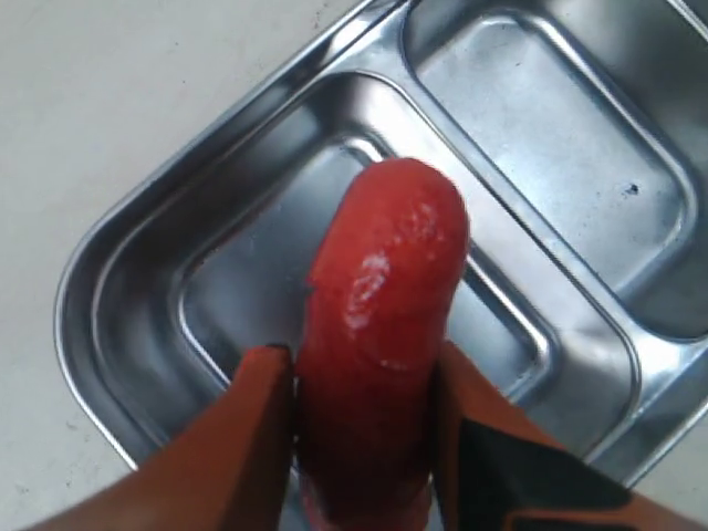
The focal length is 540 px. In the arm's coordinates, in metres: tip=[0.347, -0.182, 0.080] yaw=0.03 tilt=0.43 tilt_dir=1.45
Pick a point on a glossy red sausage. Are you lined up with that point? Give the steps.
Glossy red sausage: at (382, 320)
Where the gripper would land: (359, 385)
Gap right in the image ≈ 0.001 m
Gap up in the image ≈ 0.016 m
Image right, in the arm's axes = (cos(yaw), sin(yaw)) = (cos(0.03), sin(0.03)) = (1.000, 0.030)
Image up, in the arm's axes = (-sin(yaw), cos(yaw)) = (-0.030, 1.000)
Move = gap right · image right + gap up · image up = 0.001 · (1.000, 0.030) + 0.016 · (-0.030, 1.000) = (0.001, 0.016) m
Goal = tip + move = (0.347, -0.182) + (0.001, 0.016) = (0.348, -0.166) m
Distance to move = √(0.001² + 0.016²) = 0.016 m
Lined up (within 0.02 m)? 0.016 < 0.02, so yes
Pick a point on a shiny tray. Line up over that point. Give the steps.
Shiny tray: at (121, 332)
Where the gripper would land: (359, 385)
Gap right in the image ≈ -0.068 m
Gap up in the image ≈ 0.006 m
Image right, in the arm's axes = (cos(yaw), sin(yaw)) = (cos(0.03), sin(0.03)) = (1.000, 0.030)
Image up, in the arm's axes = (-sin(yaw), cos(yaw)) = (-0.030, 1.000)
Move = gap right · image right + gap up · image up = -0.068 · (1.000, 0.030) + 0.006 · (-0.030, 1.000) = (-0.068, 0.004) m
Goal = tip + move = (0.347, -0.182) + (-0.068, 0.004) = (0.279, -0.178) m
Distance to move = √((-0.068)² + 0.004²) = 0.068 m
Already lined up (within 0.02 m)? 0.068 ≥ 0.02, so no
